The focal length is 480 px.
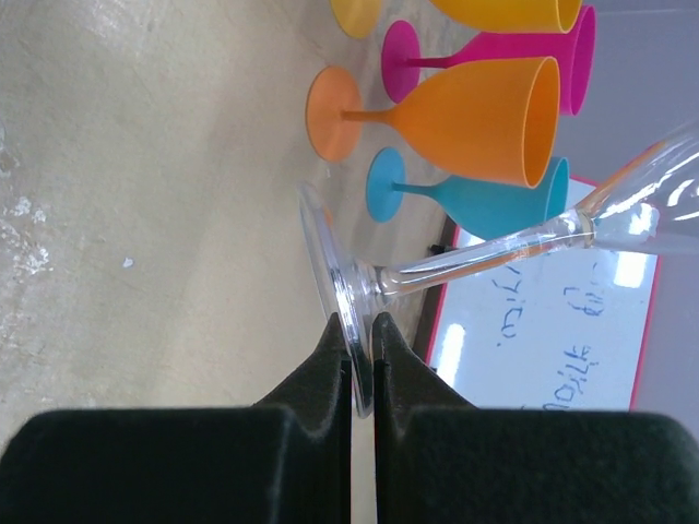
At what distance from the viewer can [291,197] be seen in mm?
365

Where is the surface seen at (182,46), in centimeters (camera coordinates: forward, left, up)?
(26.7, 9.2, 11.9)

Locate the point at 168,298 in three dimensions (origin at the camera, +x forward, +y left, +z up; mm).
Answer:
(291, 109, -22)

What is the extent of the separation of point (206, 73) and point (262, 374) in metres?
0.22

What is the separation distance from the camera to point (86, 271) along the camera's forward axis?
24.7 cm

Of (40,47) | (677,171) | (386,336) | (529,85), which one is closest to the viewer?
(386,336)

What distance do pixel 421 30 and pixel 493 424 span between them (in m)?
0.51

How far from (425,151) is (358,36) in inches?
5.41

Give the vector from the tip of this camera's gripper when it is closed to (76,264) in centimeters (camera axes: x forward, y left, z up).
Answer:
(9.3, 14.1, 1.6)

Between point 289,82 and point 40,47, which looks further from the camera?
point 289,82

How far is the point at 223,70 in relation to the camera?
0.958 feet

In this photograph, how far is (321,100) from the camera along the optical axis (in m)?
0.37

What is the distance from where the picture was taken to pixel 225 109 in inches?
11.75

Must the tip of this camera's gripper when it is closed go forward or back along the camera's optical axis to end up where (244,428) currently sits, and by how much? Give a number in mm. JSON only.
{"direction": "back", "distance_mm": 116}

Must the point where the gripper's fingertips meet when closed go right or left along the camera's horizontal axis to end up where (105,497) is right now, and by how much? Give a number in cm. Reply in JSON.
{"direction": "left", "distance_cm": 2.0}

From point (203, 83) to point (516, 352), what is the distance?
0.49 metres

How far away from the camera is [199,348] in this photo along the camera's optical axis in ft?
1.04

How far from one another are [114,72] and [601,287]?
0.61 metres

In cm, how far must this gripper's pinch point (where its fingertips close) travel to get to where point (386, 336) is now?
3.5

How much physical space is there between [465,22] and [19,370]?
334 millimetres

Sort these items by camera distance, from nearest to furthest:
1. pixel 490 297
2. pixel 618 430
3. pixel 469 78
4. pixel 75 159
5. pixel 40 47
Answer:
pixel 618 430 < pixel 40 47 < pixel 75 159 < pixel 469 78 < pixel 490 297

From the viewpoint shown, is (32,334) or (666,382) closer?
(32,334)

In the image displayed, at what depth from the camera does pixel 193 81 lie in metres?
0.28

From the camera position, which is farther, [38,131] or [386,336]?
[38,131]

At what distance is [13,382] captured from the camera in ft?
0.75

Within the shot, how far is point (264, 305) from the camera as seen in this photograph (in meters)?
0.36

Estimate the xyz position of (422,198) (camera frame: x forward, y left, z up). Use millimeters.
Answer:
(553, -85, 74)
